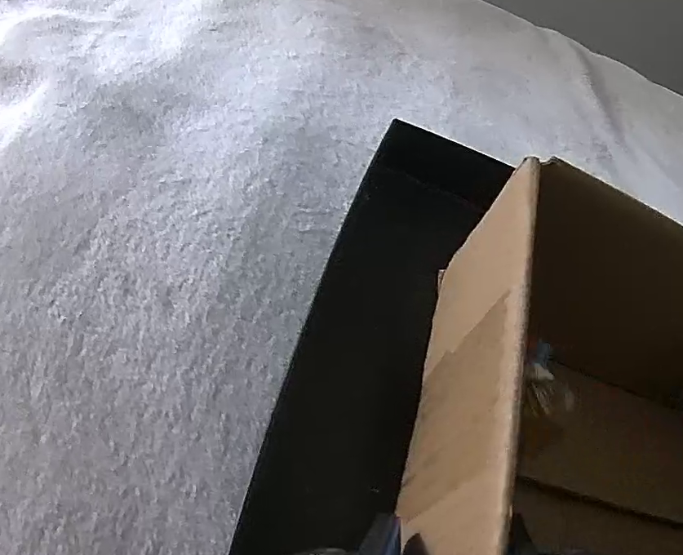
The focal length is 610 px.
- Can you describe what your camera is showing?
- An open brown cardboard box with a small, partly clear item inside stands by a flat black tray-like object on a fuzzy whitish cover.
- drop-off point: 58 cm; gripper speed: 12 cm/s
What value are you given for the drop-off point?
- The drop-off point is given as 58 cm.
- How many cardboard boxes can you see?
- One
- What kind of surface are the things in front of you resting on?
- A soft, pale fleecy cover
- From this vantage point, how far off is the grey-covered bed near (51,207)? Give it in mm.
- ~269 mm.
